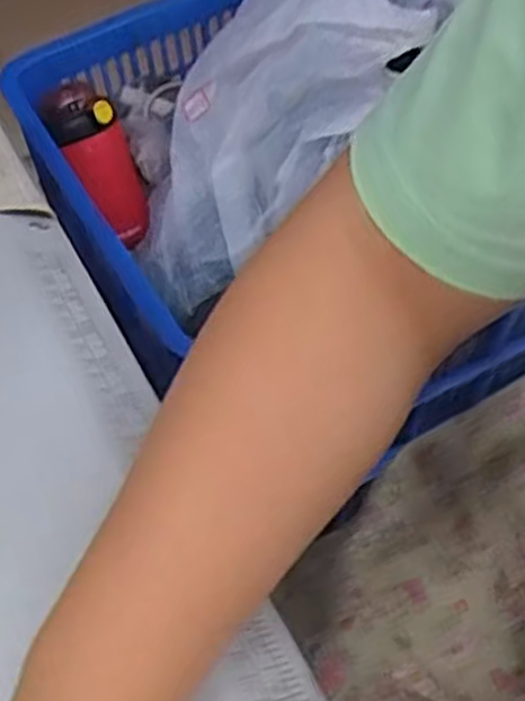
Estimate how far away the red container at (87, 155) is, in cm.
80.1
